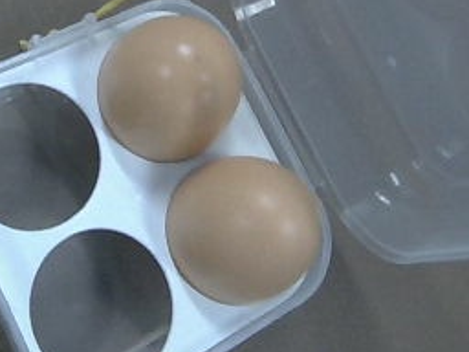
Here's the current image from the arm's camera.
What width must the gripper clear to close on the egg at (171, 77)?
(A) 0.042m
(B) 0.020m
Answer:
A
